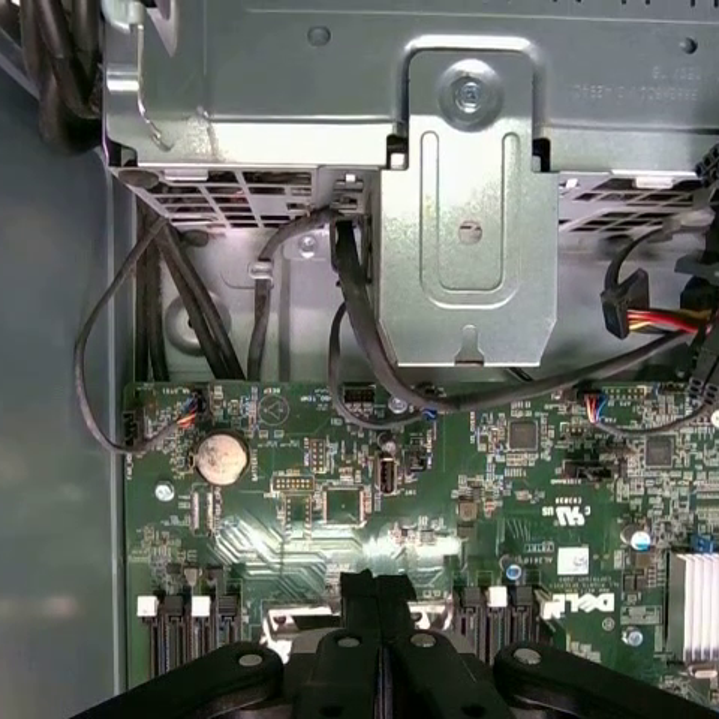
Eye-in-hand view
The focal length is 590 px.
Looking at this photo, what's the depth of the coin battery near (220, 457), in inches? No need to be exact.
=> 9
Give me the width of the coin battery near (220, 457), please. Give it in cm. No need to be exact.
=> 2
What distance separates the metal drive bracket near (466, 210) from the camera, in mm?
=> 158
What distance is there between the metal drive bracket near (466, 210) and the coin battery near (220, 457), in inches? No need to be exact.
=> 5
